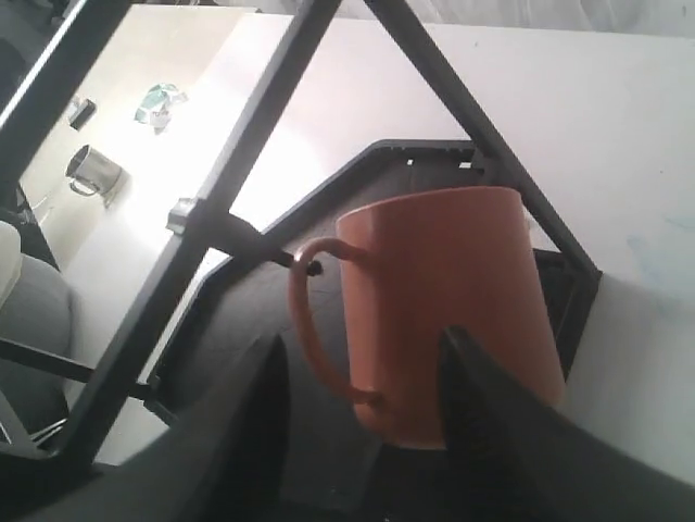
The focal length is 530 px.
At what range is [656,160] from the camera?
47.0 cm

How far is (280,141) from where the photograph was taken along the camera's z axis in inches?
33.04

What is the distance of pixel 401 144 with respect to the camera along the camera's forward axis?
0.358 m

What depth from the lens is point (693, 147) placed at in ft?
1.497

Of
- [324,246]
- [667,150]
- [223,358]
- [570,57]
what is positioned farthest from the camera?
[570,57]

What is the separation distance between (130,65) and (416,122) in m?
1.044

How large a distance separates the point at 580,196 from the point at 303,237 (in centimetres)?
27.8

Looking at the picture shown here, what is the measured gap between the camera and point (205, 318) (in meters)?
0.411

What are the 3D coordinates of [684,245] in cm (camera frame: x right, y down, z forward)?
(26.4, 0.6, 42.1)

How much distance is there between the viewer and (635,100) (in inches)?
20.20

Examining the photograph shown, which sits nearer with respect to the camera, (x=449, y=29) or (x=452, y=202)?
(x=452, y=202)

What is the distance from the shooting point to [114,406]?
0.174 m

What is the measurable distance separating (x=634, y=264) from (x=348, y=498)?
1.020ft

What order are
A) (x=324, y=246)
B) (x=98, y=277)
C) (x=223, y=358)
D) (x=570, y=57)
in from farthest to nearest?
(x=98, y=277)
(x=570, y=57)
(x=223, y=358)
(x=324, y=246)

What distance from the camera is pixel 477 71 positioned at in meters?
0.664

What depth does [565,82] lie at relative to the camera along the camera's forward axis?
1.884 feet

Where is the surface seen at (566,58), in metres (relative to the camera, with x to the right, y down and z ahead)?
(0.241, -0.196, 0.590)

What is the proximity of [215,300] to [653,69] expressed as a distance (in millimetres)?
461

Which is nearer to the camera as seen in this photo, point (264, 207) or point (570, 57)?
point (570, 57)

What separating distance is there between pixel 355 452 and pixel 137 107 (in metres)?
1.167

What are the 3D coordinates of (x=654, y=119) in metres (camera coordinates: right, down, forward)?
(0.280, -0.108, 0.492)

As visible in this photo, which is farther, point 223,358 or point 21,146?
point 223,358

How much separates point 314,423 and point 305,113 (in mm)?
628
